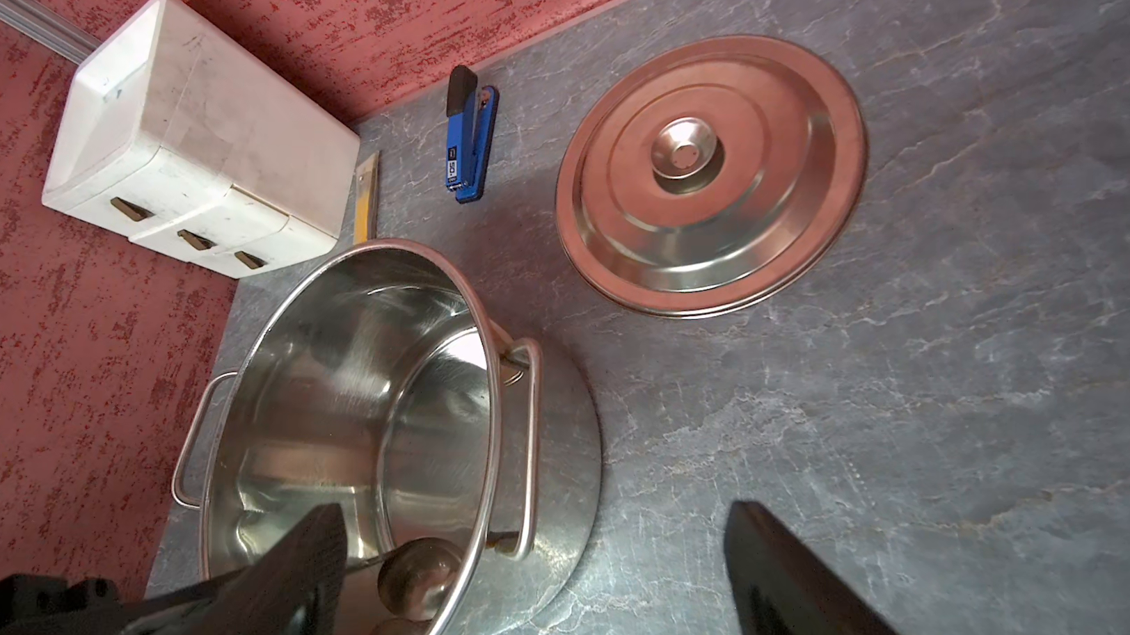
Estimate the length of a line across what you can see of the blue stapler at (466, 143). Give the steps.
Real size ≈ 14.9 cm
Opposite edges: (459, 202), (475, 75)
Apparent size = √((475 - 459)² + (202 - 75)²) = 128 px
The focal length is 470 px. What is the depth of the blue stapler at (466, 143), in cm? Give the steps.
Distance = focal length · real size / apparent size = 470 · 14.9 / 128 = 54.7 cm
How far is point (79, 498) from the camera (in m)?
0.619
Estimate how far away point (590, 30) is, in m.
0.558
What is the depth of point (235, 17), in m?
0.635
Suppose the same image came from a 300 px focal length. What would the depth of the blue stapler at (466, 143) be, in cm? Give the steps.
Distance = focal length · real size / apparent size = 300 · 14.9 / 128 = 34.9 cm
